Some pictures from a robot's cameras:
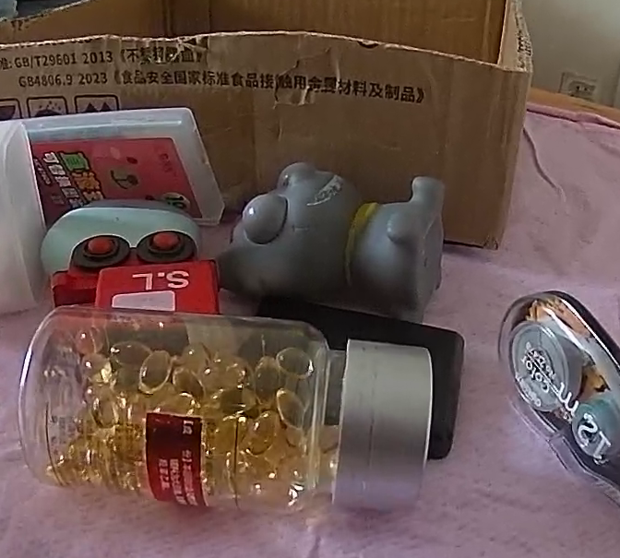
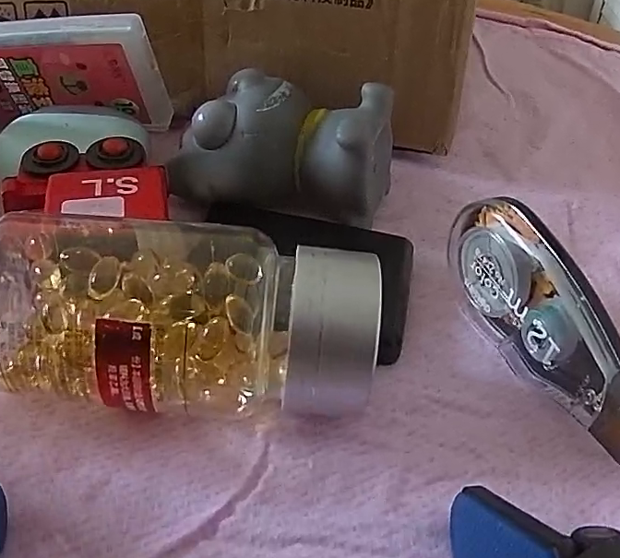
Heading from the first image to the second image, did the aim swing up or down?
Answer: Down.
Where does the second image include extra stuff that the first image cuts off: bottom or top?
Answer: Bottom.
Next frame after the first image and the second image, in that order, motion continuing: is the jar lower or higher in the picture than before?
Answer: Higher.
